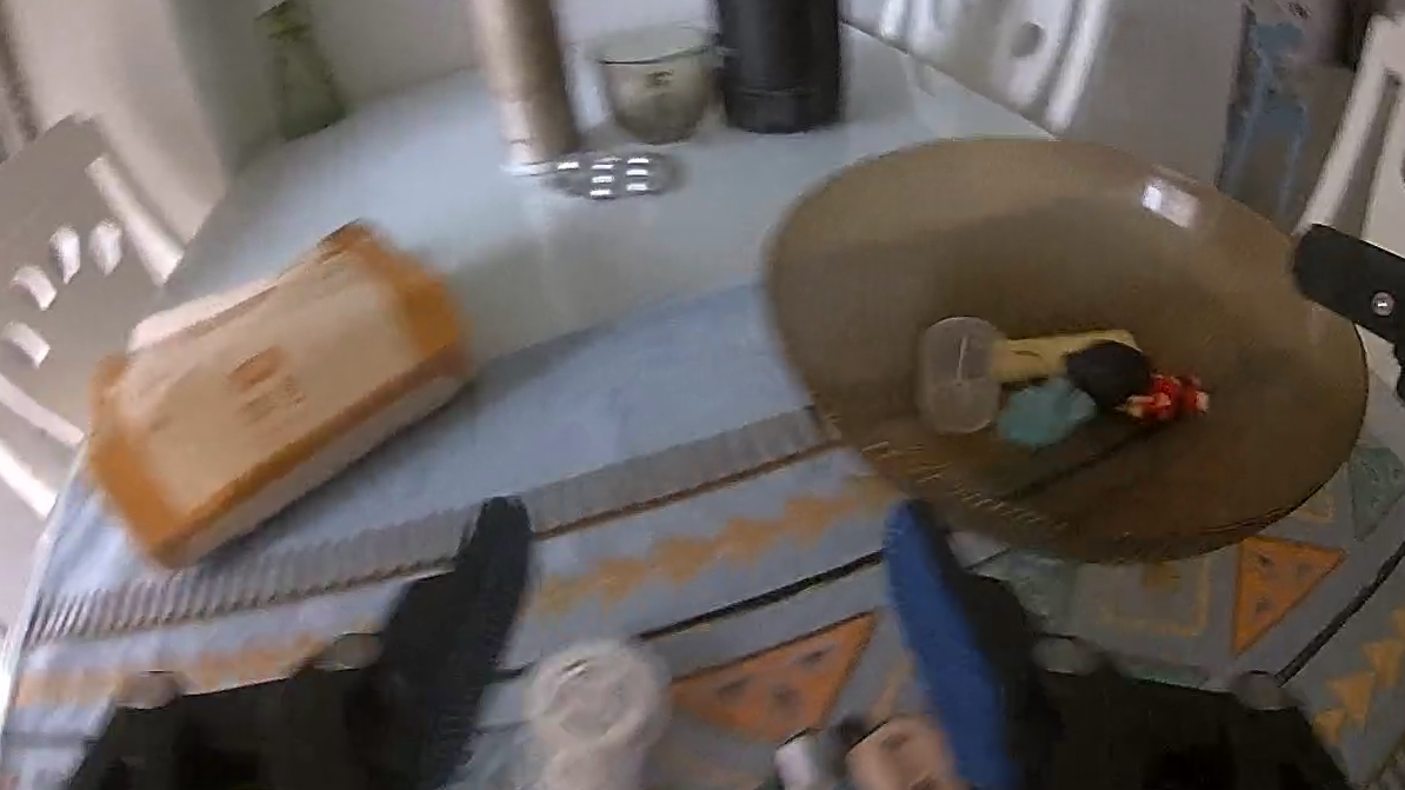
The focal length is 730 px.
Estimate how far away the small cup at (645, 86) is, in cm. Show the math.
Actual span ≈ 8.6 cm
Edge pixels: (605, 92), (713, 78)
Span in the image = √((713 - 605)² + (92 - 78)²) = 109 px
Distance from the camera = focal length × actual span / span in the image = 730 × 8.6 / 109 = 57.6 cm
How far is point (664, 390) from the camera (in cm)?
33.9
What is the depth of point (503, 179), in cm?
56.3
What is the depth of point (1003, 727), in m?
0.07
